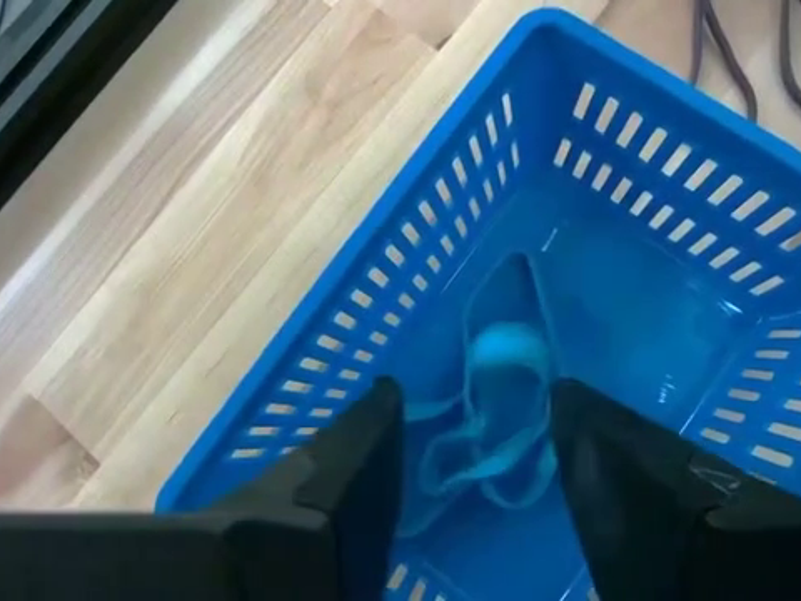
approach-axis distance from the gripper tips to the perforated blue plastic basket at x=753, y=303:
55 millimeters.
L/R of the perforated blue plastic basket w.r.t. gripper:
Right.
